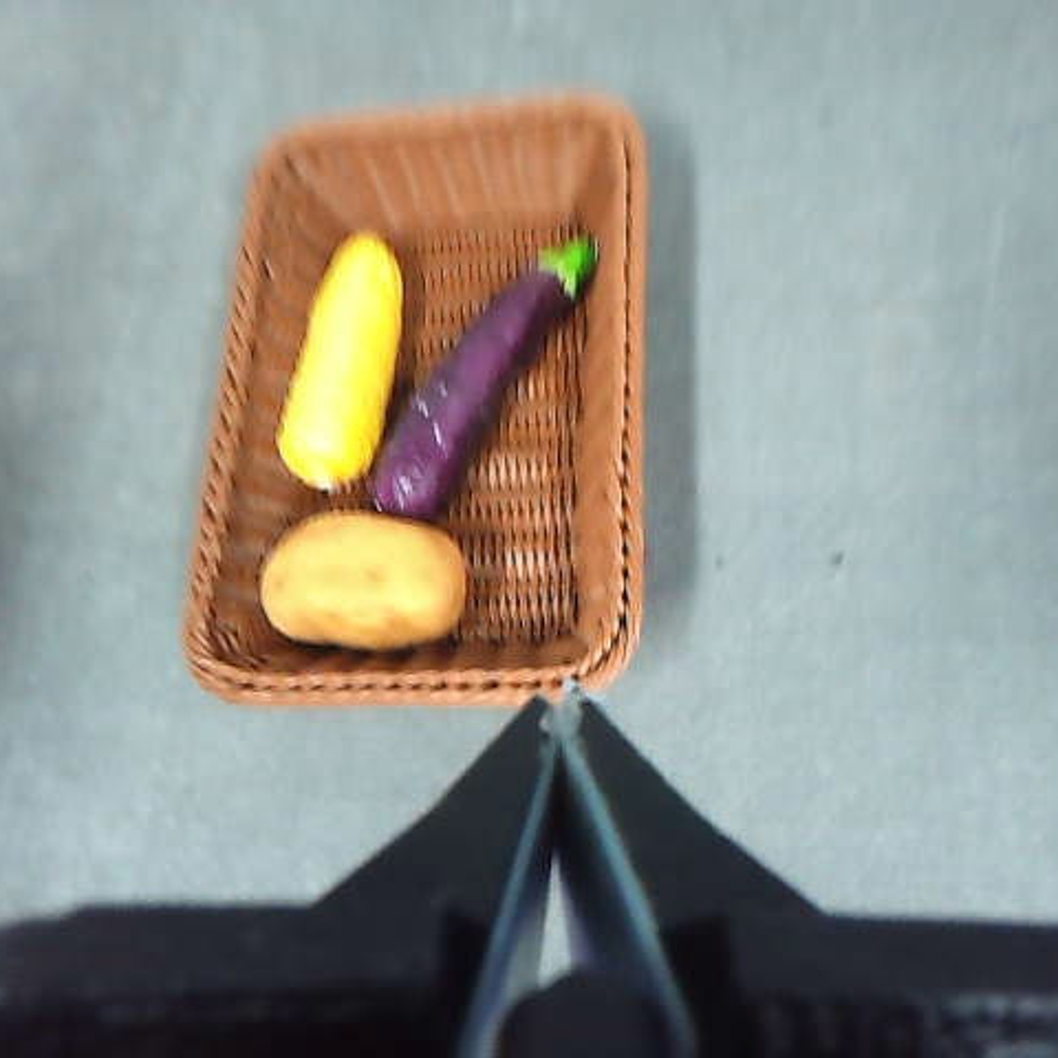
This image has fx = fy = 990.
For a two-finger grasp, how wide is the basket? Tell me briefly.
0.190 m wide.
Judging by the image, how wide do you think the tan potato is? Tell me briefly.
My estimate is 0.054 m.
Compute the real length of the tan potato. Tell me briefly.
0.083 m or so.
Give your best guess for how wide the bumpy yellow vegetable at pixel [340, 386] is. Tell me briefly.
That'd be about 0.042 m.
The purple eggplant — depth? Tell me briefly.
Approximately 0.433 m.
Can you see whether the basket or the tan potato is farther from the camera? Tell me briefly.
The basket is farther.
